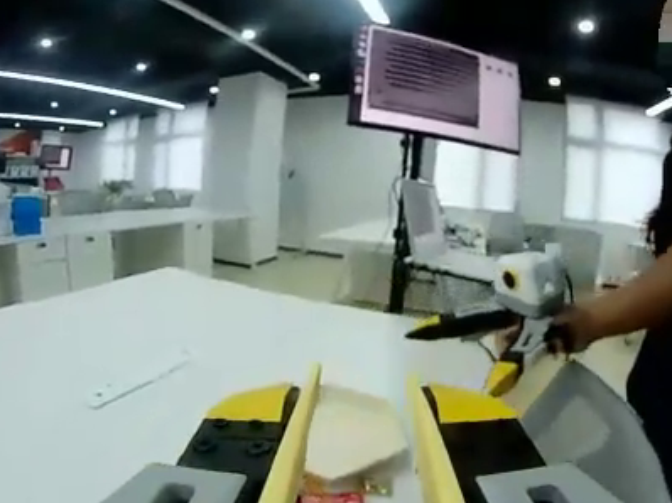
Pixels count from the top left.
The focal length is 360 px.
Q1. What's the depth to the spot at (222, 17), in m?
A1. 3.052 meters.

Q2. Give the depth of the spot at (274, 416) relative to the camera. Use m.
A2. 0.088 meters.

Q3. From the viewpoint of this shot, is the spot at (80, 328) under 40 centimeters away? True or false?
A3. False.

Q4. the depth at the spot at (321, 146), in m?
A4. 5.157 meters.

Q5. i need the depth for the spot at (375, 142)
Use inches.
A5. 191.8 inches.

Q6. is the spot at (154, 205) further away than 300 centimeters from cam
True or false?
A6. True.

